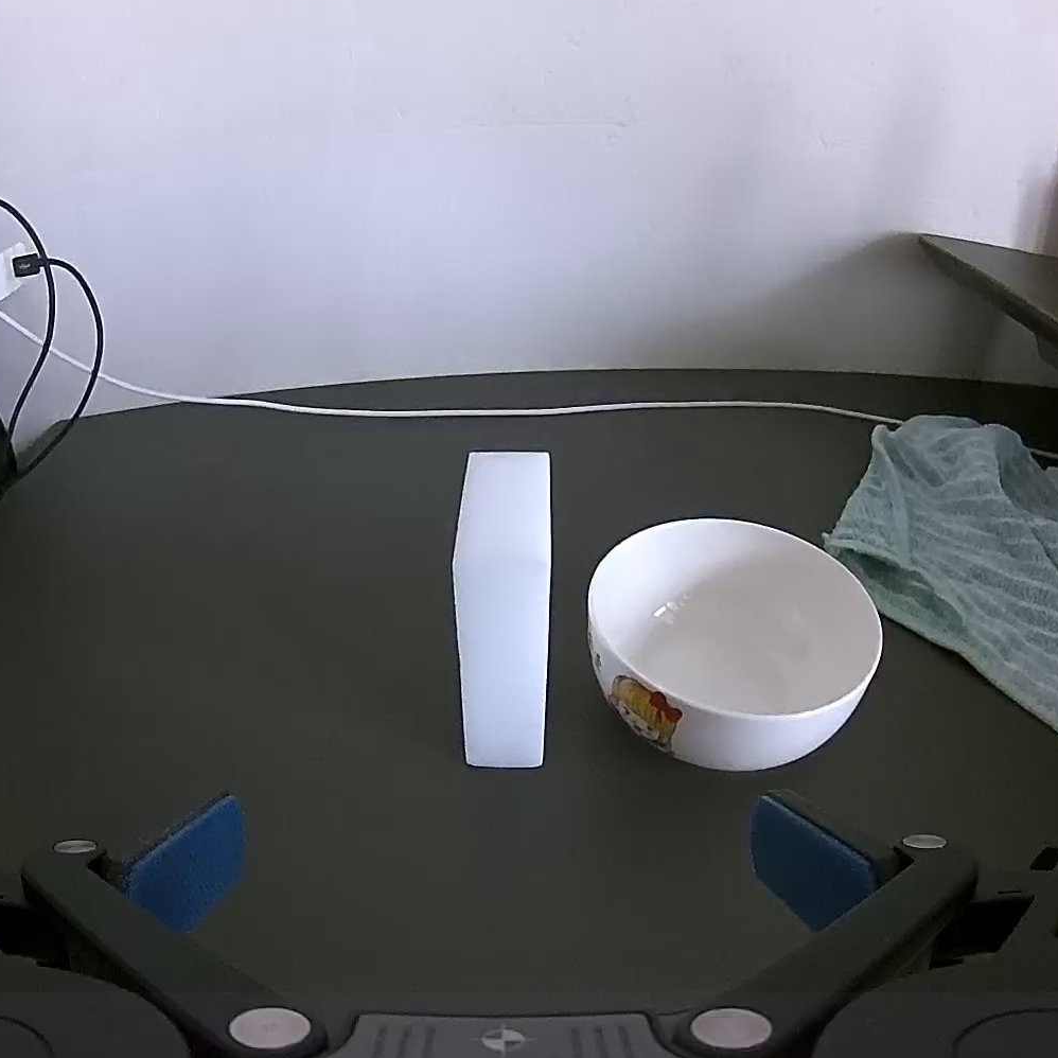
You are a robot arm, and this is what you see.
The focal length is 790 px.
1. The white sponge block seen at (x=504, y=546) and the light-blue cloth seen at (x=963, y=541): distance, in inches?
12.2 inches.
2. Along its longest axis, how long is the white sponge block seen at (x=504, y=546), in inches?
4.6 inches.
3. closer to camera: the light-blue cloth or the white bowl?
The white bowl.
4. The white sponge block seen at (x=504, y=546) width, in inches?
1.2 inches.
